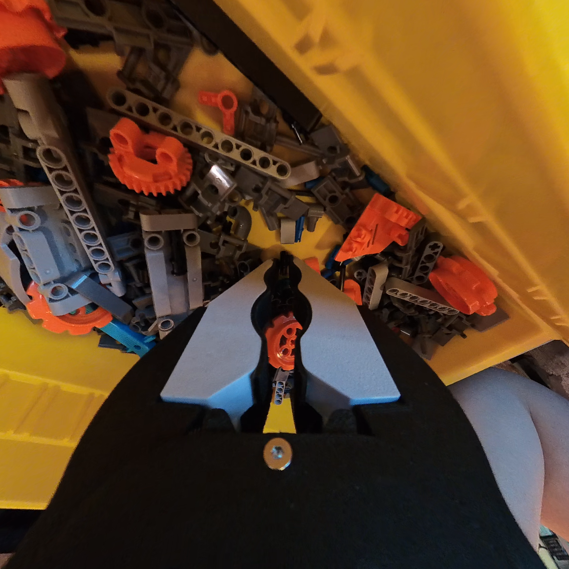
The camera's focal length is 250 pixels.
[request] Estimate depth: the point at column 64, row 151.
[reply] 8.3 centimeters
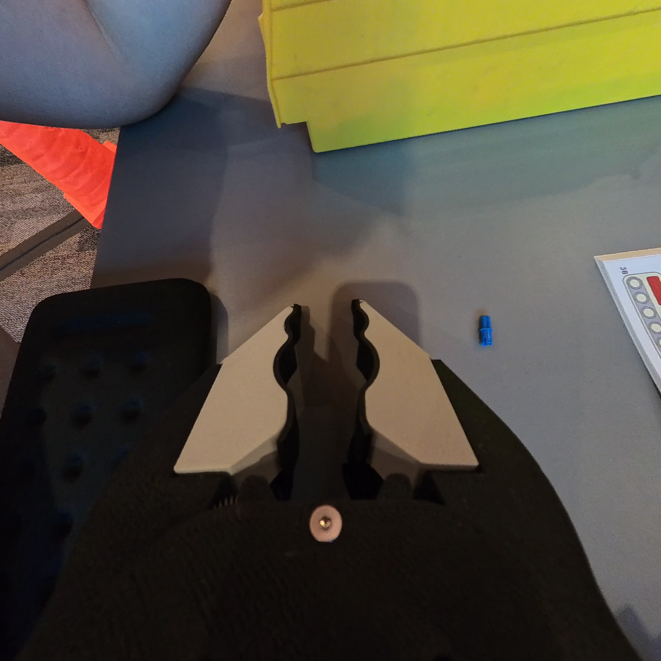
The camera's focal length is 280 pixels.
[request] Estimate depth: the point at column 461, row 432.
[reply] 7.1 centimeters
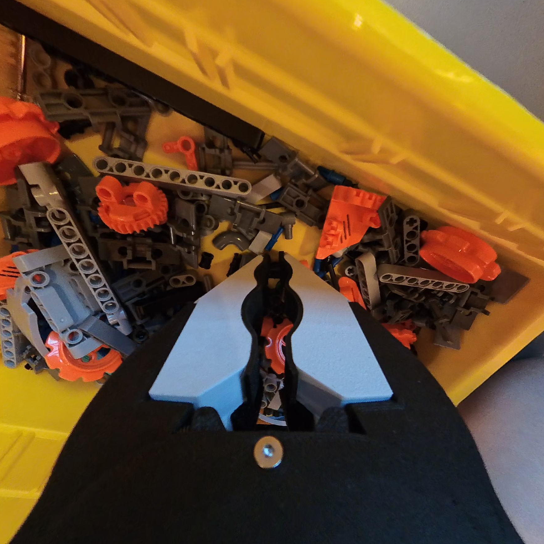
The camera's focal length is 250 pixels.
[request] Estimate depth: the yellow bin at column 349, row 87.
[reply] 4.6 centimeters
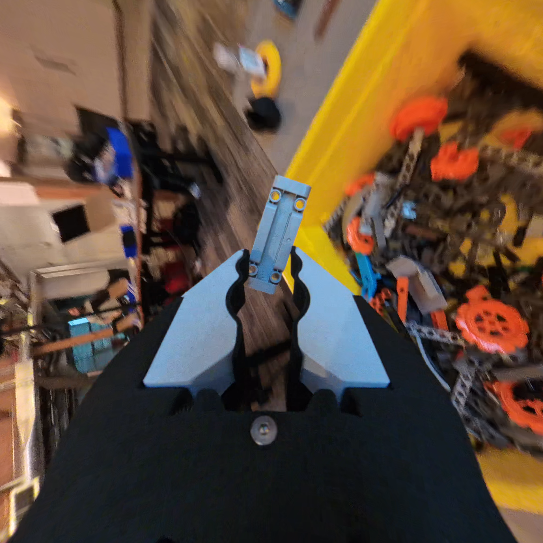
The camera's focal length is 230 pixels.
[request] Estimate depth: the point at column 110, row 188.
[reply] 184.2 centimeters
